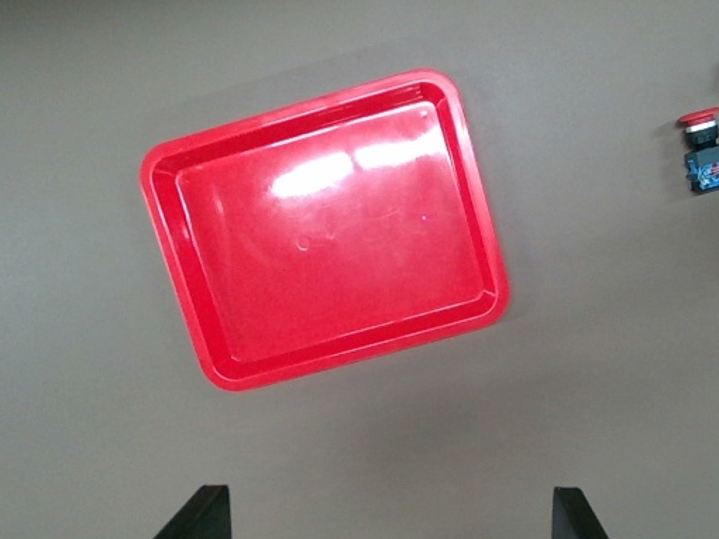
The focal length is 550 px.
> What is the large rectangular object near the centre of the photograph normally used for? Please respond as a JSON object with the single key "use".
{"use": "holding or carrying items"}
> What's the approach-axis offset to the red tray at column 326, row 230 from the fingertips, in cm? Answer in a sentence.
The axial distance from the jaws to the red tray at column 326, row 230 is 42.2 cm.
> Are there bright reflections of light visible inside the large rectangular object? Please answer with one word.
Yes
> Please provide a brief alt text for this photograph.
Empty tray on a grey surface
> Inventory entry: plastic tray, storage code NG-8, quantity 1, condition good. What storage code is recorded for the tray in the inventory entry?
The recorded storage code is NG-8.
